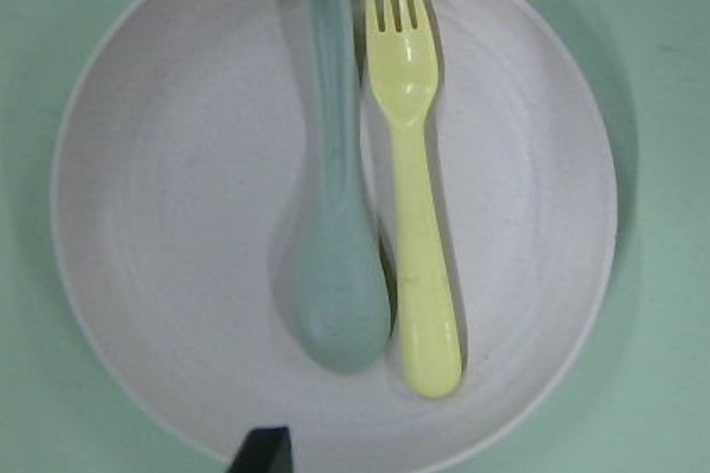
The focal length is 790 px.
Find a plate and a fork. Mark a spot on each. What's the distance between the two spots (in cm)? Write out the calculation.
Plate: pixel (181, 168), depth ≈ 29.3 cm
Fork: pixel (403, 59), depth ≈ 28.4 cm
Offset in the image plane ≈ 9.2 cm
Depth offset = 29.3 - 28.4 = 0.9 cm
Distance = sqrt(offset in the image plane^2 + depth offset^2) = sqrt(9.2^2 + 0.9^2) = 9.2 cm
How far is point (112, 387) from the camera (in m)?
0.303
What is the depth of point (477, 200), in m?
0.296
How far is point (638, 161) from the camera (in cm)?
29.6
